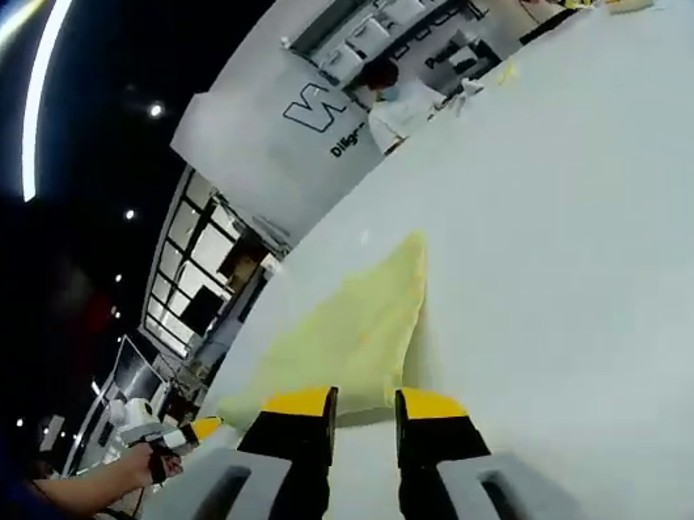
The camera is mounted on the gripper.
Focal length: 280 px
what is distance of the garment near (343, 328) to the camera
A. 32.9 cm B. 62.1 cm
A. 32.9 cm
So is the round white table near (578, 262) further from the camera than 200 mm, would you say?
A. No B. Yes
A. No
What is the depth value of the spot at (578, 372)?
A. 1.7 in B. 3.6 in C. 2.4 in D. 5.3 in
B. 3.6 in
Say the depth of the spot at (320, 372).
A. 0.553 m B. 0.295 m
B. 0.295 m
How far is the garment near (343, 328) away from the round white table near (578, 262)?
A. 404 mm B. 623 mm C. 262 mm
C. 262 mm
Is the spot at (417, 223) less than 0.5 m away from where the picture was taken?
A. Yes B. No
A. Yes
